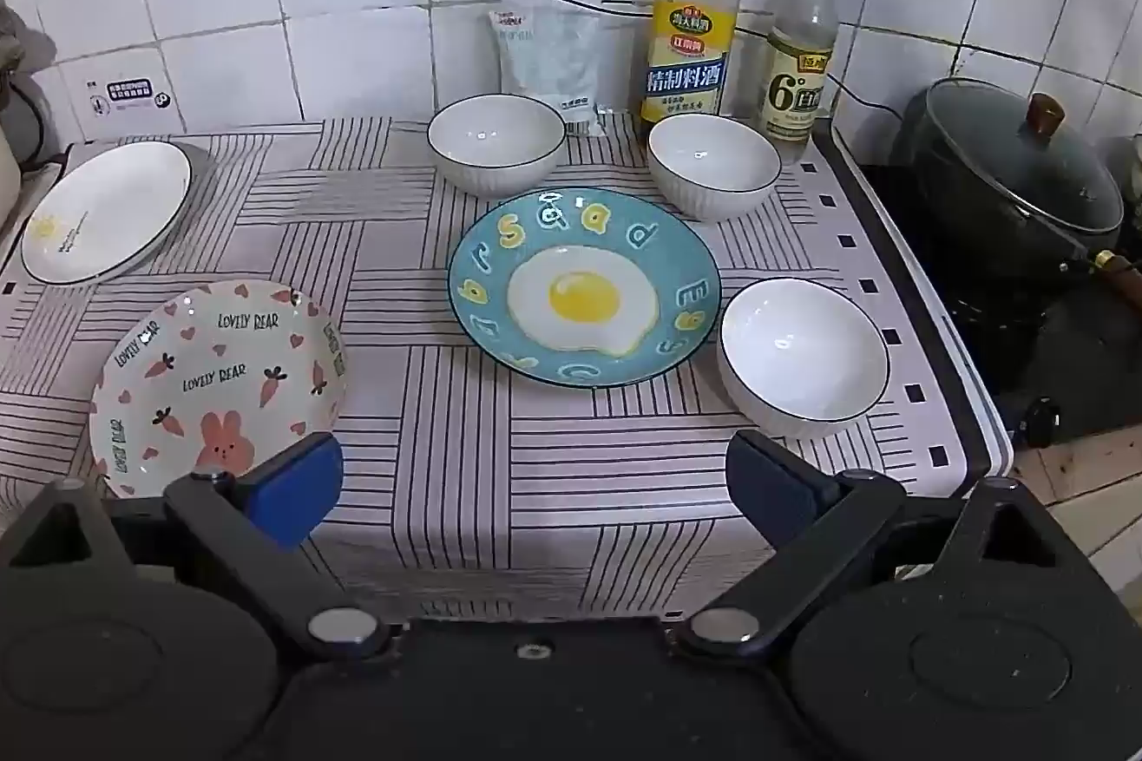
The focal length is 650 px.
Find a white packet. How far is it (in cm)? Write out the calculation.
Location: (548, 51)
Edge pixels: (501, 71), (598, 68)
Size in pixels = √((598 − 501)² + (71 − 68)²) = 97 px
Actual size ≈ 9.0 cm
Distance = focal length × actual size / size in pixels = 650 × 9.0 / 97 = 60.3 cm
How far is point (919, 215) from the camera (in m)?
0.56
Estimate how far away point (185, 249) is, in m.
0.53
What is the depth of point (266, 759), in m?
0.04
